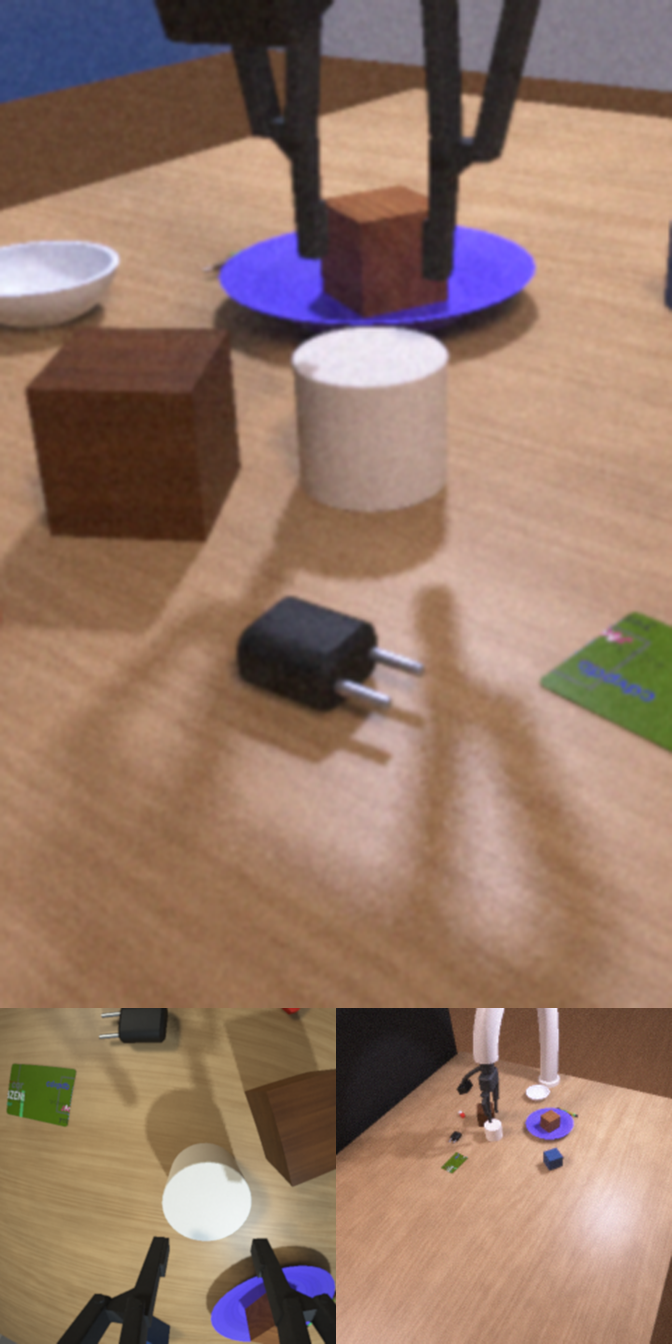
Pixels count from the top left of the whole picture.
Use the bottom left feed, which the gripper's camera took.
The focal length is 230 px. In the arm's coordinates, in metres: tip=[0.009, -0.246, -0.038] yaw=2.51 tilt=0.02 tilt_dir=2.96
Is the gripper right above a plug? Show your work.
Plug: pixel (139, 1025)
Going straight down, the gripper lands at: (208, 1214)
Offset right in the image ≈ -0.053 m
Offset up in the image ≈ 0.132 m
Image right, in the arm's axes = (cos(yaw), sin(yaw)) = (cos(2.51), sin(2.51)) = (-0.807, 0.590)
Image up, in the arm's axes = (-sin(yaw), cos(yaw)) = (-0.590, -0.807)
Move = offset right · image right + offset up · image up = -0.053 · (-0.807, 0.590) + 0.132 · (-0.590, -0.807) = (-0.035, -0.138) m
New position = tip + move = (0.009, -0.246) + (-0.035, -0.138) = (-0.026, -0.384) m
Distance to move = √((-0.035)² + (-0.138)²) = 0.142 m
Lined up (within 0.02 m)? 0.142 ≥ 0.02, so no
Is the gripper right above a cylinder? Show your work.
Cylinder: pixel (205, 1194)
Going straight down, the gripper lands at: (208, 1214)
Offset right in the image ≈ -0.003 m
Offset up in the image ≈ 0.015 m
Image right, in the arm's axes = (cos(yaw), sin(yaw)) = (cos(2.51), sin(2.51)) = (-0.807, 0.590)
Image up, in the arm's axes = (-sin(yaw), cos(yaw)) = (-0.590, -0.807)
Move = offset right · image right + offset up · image up = -0.003 · (-0.807, 0.590) + 0.015 · (-0.590, -0.807) = (-0.006, -0.014) m
New position = tip + move = (0.009, -0.246) + (-0.006, -0.014) = (0.003, -0.260) m
Distance to move = √((-0.006)² + (-0.014)²) = 0.015 m
Lined up (within 0.02 m)? 0.015 < 0.02, so yes
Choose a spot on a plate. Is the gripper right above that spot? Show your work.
Plate: pixel (254, 1289)
Going straight down, the gripper lands at: (208, 1214)
Offset right in the image ≈ 0.066 m
Offset up in the image ≈ -0.140 m
Image right, in the arm's axes = (cos(yaw), sin(yaw)) = (cos(2.51), sin(2.51)) = (-0.807, 0.590)
Image up, in the arm's axes = (-sin(yaw), cos(yaw)) = (-0.590, -0.807)
Move = offset right · image right + offset up · image up = 0.066 · (-0.807, 0.590) + (-0.140) · (-0.590, -0.807) = (0.029, 0.152) m
New position = tip + move = (0.009, -0.246) + (0.029, 0.152) = (0.038, -0.094) m
Distance to move = √(0.029² + 0.152²) = 0.155 m
Lined up (within 0.02 m)? 0.155 ≥ 0.02, so no
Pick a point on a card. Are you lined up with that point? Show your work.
Card: pixel (41, 1093)
Going straight down, the gripper lands at: (208, 1214)
Offset right in the image ≈ -0.157 m
Offset up in the image ≈ 0.088 m
Image right, in the arm's axes = (cos(yaw), sin(yaw)) = (cos(2.51), sin(2.51)) = (-0.807, 0.590)
Image up, in the arm's axes = (-sin(yaw), cos(yaw)) = (-0.590, -0.807)
Move = offset right · image right + offset up · image up = -0.157 · (-0.807, 0.590) + 0.088 · (-0.590, -0.807) = (0.075, -0.164) m
New position = tip + move = (0.009, -0.246) + (0.075, -0.164) = (0.084, -0.410) m
Distance to move = √(0.075² + (-0.164)²) = 0.180 m
Lined up (within 0.02 m)? 0.180 ≥ 0.02, so no
